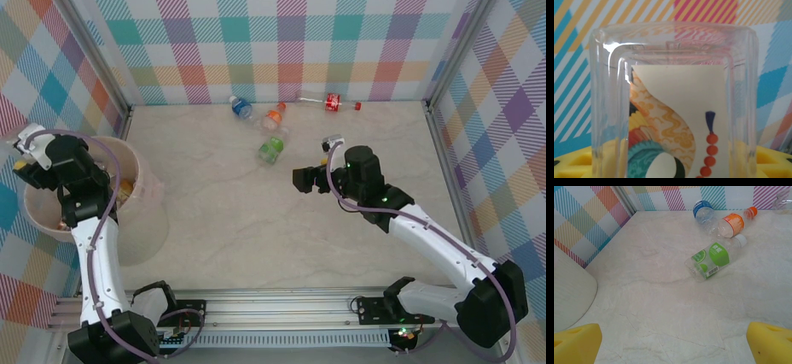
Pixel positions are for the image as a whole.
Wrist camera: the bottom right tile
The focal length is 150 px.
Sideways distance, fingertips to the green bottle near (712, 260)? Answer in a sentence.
I'd say 9.3 centimetres right.
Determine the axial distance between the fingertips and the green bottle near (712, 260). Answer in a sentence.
The green bottle near (712, 260) is 25.5 centimetres ahead.
